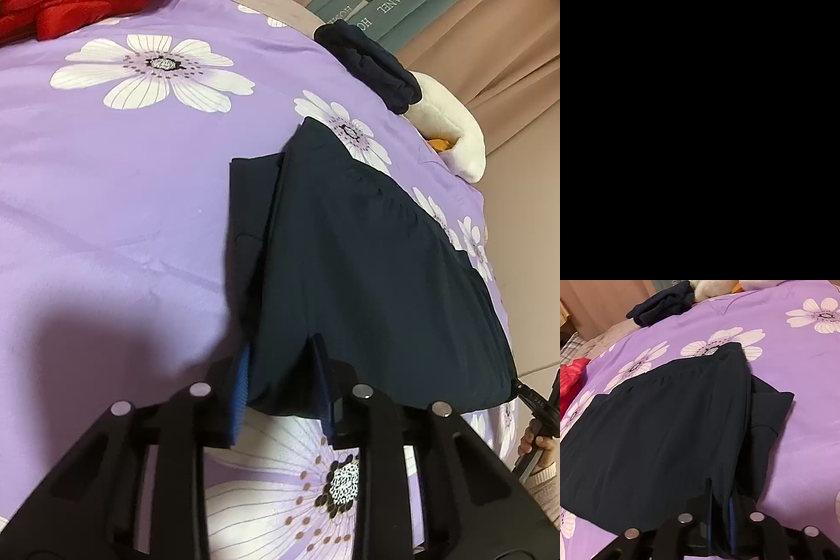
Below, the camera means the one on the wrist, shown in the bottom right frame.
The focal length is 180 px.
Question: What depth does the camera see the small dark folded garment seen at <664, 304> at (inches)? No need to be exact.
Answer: About 22 inches from the camera.

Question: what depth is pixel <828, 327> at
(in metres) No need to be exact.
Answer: Its depth is about 0.27 metres.

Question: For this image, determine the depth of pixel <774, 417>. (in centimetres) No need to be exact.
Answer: About 16 centimetres from the camera.

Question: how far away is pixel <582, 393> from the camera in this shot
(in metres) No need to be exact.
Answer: About 0.68 metres.

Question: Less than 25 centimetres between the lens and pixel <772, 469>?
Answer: yes

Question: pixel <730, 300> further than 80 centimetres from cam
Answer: no

